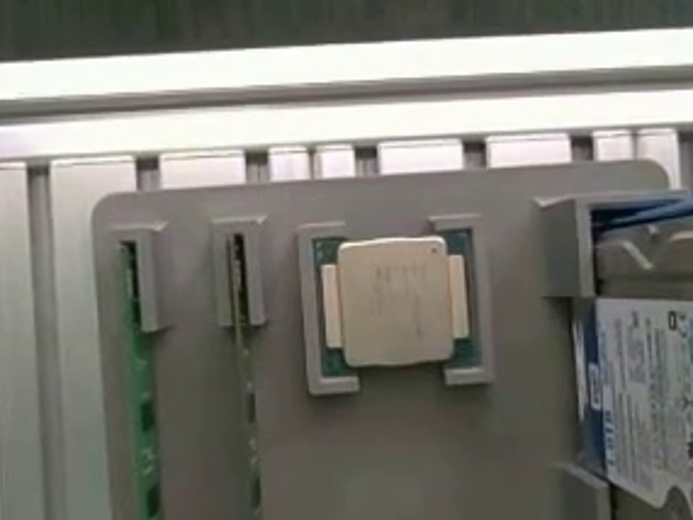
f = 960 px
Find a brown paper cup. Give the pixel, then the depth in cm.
Not in frame.
Point to any ram, then give the depth in cm.
(249, 428), 33 cm
Could you estimate how far the surface at (669, 137) is from the camera? Answer in cm. Roughly is fine. Digits only.
36
